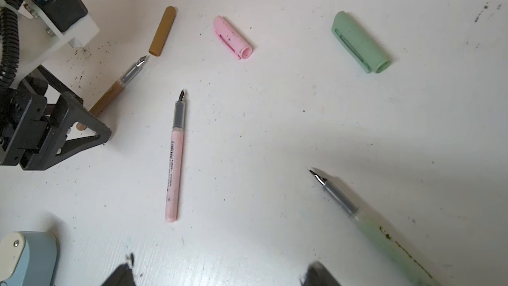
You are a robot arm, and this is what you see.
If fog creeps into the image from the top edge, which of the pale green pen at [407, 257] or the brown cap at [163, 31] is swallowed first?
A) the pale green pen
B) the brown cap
B) the brown cap
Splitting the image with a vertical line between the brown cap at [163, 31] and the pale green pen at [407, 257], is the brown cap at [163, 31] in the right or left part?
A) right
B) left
B) left
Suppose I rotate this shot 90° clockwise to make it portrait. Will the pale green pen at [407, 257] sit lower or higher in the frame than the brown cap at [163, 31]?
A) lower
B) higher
A) lower
